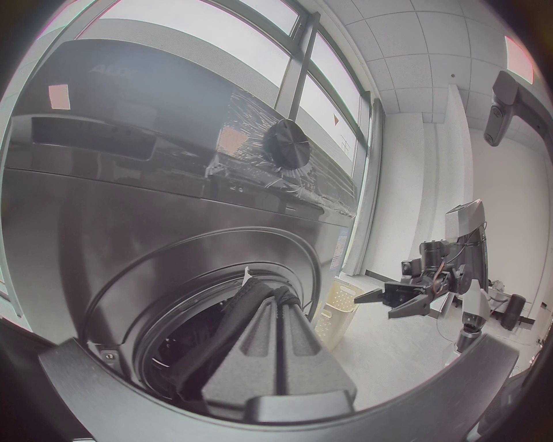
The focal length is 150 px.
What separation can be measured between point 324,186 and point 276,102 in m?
1.00

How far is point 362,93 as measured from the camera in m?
1.69

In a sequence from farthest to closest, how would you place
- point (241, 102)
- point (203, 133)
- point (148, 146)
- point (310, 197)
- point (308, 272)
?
point (308, 272) > point (310, 197) > point (241, 102) > point (203, 133) > point (148, 146)

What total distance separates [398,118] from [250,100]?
122.43 inches

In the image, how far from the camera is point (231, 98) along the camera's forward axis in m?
0.11

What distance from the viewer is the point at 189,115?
0.09 m

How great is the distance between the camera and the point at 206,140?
3.93 inches

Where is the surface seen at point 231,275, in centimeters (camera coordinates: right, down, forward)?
(-5.2, 6.5, 16.7)

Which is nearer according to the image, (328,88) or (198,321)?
(198,321)

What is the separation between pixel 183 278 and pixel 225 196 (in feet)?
0.30

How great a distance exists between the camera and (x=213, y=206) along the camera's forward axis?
4.95 inches

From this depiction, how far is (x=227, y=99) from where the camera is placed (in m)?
0.11

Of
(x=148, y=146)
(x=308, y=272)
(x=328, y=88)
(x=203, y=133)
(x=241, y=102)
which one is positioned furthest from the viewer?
(x=328, y=88)

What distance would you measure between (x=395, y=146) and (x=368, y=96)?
3.005 feet

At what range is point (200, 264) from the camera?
0.14 m

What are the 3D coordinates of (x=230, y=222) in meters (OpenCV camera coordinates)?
(-0.044, 0.002, 0.142)

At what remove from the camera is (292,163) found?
16.5 centimetres

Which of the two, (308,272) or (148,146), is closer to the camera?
(148,146)

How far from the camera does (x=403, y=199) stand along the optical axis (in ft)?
5.75

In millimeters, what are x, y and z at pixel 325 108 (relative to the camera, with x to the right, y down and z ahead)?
(479, -1099, 1208)

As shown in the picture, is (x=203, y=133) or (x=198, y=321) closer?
(x=203, y=133)

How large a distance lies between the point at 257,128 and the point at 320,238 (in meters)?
0.21

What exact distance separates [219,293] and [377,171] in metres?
2.43
